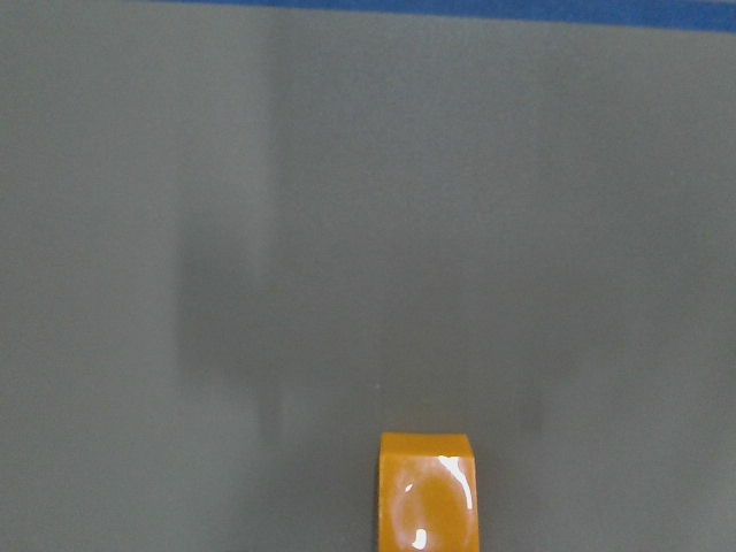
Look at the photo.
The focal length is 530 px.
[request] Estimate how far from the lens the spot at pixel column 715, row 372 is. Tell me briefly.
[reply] Approximately 7.4 in.
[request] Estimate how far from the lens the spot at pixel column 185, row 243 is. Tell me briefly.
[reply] Approximately 7.6 in.
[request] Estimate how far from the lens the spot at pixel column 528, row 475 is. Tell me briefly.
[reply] Approximately 7.6 in.
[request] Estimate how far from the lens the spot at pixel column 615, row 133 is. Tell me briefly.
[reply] Approximately 7.2 in.
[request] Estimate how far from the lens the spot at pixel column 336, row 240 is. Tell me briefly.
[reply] Approximately 7.5 in.
